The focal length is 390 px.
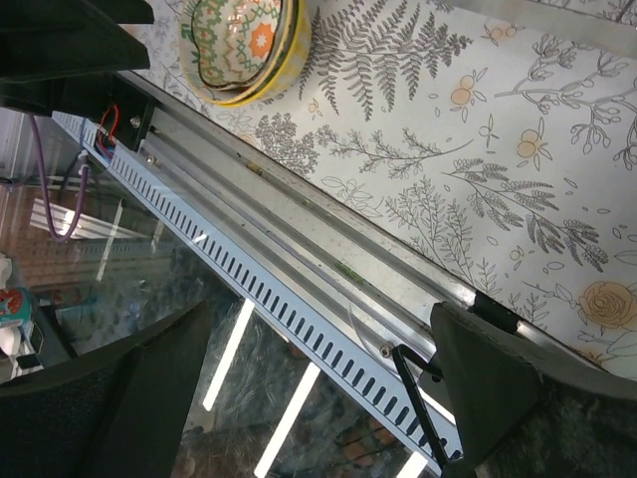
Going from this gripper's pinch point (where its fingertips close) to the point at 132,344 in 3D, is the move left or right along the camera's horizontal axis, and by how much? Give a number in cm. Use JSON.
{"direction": "left", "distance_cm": 4.2}

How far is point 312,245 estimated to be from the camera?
1.124ft

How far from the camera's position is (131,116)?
472 mm

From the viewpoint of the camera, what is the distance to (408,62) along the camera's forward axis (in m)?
0.288

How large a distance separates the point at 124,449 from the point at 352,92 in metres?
0.298

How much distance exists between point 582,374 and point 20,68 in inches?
10.73

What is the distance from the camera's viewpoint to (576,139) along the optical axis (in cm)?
23.2

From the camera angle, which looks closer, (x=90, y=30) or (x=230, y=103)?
(x=90, y=30)

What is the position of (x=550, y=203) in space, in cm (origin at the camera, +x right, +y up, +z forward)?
(14.3, 2.5, 24.1)

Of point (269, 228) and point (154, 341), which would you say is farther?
point (269, 228)

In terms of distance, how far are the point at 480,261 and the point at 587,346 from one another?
0.079m

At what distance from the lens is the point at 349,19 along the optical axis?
12.39 inches

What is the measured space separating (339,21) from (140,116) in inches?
10.76

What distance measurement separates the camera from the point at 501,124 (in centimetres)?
25.5

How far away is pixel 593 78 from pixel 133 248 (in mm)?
492

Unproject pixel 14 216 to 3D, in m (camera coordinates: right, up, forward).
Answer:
(-0.569, 0.050, 0.713)

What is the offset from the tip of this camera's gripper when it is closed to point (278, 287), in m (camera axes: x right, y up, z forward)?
(-0.040, -0.022, 0.214)

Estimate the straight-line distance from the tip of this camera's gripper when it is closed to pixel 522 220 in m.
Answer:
0.168

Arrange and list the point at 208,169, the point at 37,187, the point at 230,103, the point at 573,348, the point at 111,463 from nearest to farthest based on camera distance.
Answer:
the point at 111,463 < the point at 573,348 < the point at 230,103 < the point at 208,169 < the point at 37,187

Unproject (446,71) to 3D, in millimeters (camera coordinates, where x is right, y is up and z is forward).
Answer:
(88, 122, 273)

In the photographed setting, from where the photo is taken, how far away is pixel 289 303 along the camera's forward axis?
0.356 m

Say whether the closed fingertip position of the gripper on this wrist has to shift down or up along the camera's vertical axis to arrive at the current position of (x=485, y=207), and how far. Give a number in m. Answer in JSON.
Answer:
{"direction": "up", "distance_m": 0.043}

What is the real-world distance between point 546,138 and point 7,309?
2.572 ft

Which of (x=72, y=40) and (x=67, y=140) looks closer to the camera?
(x=72, y=40)

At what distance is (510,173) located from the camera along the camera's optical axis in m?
0.253

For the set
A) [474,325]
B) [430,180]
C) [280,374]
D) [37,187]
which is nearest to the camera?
[474,325]

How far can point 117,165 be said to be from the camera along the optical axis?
20.04 inches
